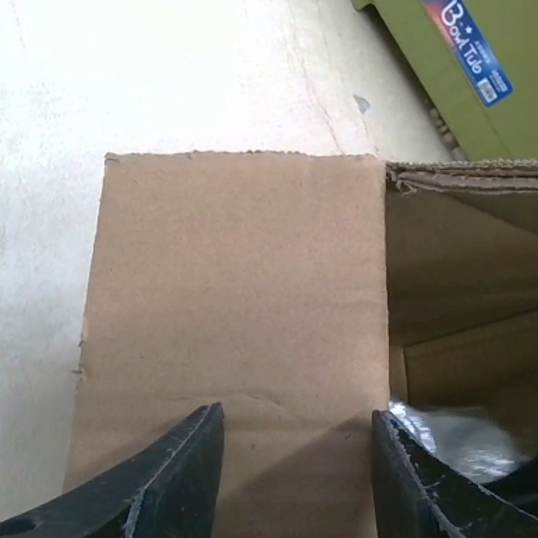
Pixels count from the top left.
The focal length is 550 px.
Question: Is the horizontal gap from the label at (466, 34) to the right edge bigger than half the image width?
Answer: no

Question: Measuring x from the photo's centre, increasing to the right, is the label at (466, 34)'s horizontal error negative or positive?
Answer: positive

